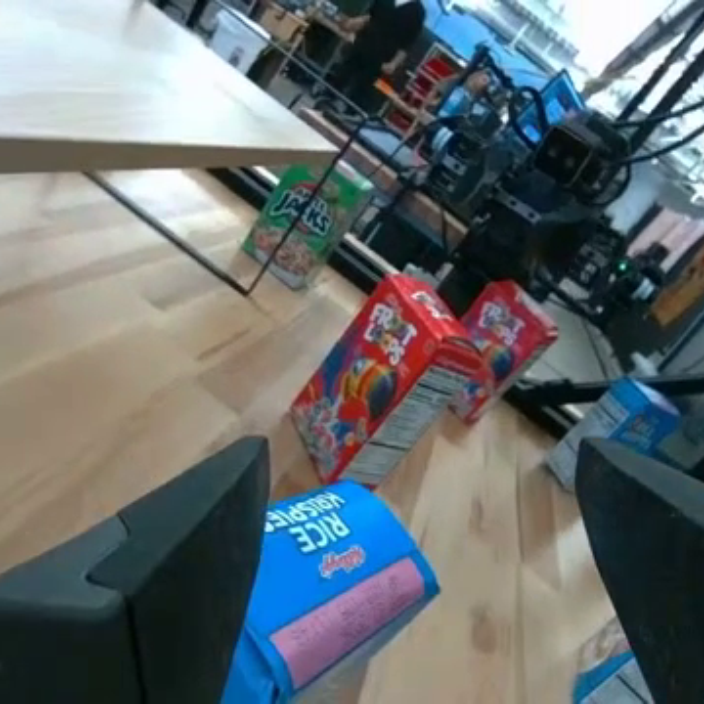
In the end effector's frame, what displacement reaches the blue box at [345, 585]?

1.7 cm left, 4.2 cm down and 2.0 cm forward

how far do I still have to push forward to be even with the red box at [397, 368]

approx. 25.2 cm

